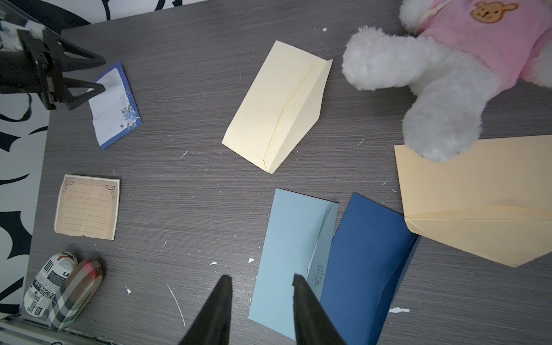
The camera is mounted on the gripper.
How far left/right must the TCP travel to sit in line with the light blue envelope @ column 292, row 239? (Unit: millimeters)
Measured left/right from the fingertips, the light blue envelope @ column 292, row 239 sits 44 mm right.
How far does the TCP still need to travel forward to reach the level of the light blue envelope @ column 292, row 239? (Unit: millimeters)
In the pointing direction, the distance still to close between the jaws and the light blue envelope @ column 292, row 239 is 188 mm.
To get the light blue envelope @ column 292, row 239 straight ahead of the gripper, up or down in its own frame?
For pointing at the light blue envelope @ column 292, row 239, the required vertical shift in the tool frame is down.
